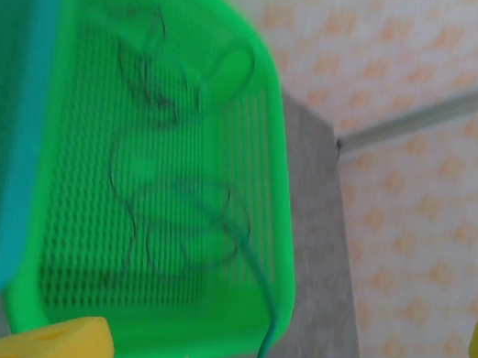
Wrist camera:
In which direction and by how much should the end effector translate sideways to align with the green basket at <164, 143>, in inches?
left 5.6
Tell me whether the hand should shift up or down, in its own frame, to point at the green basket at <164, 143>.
down
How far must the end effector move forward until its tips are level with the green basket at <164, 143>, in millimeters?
323
